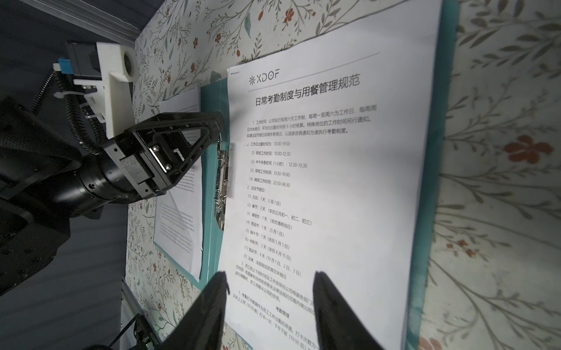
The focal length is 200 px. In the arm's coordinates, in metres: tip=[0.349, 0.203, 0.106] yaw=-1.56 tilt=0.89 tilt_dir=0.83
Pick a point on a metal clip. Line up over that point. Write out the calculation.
Metal clip: at (223, 155)
Where the gripper would land: (341, 244)
Gap right in the picture ≈ -0.153 m
Gap up in the picture ≈ 0.086 m
Picture right, in the arm's axes = (cos(yaw), sin(yaw)) = (cos(-1.56), sin(-1.56)) = (0.011, -1.000)
Picture up, in the arm's axes = (-sin(yaw), cos(yaw)) = (1.000, 0.011)
Move = gap right * picture right + gap up * picture up = -0.153 * (0.011, -1.000) + 0.086 * (1.000, 0.011) = (0.084, 0.154) m
Target = tip + move = (0.349, 0.203) + (0.084, 0.154) = (0.433, 0.357) m
Length of the move = sqrt(0.084^2 + 0.154^2) = 0.175 m
Already lined up (within 0.02 m)? 0.175 >= 0.02, so no
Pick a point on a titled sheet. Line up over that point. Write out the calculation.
Titled sheet: at (330, 102)
Where the gripper would land: (341, 244)
Gap right in the picture ≈ -0.005 m
Gap up in the picture ≈ 0.113 m
Picture right, in the arm's axes = (cos(yaw), sin(yaw)) = (cos(-1.56), sin(-1.56)) = (0.011, -1.000)
Picture up, in the arm's axes = (-sin(yaw), cos(yaw)) = (1.000, 0.011)
Move = gap right * picture right + gap up * picture up = -0.005 * (0.011, -1.000) + 0.113 * (1.000, 0.011) = (0.113, 0.006) m
Target = tip + move = (0.349, 0.203) + (0.113, 0.006) = (0.462, 0.209) m
Length of the move = sqrt(0.113^2 + 0.006^2) = 0.113 m
Already lined up (within 0.02 m)? 0.113 >= 0.02, so no
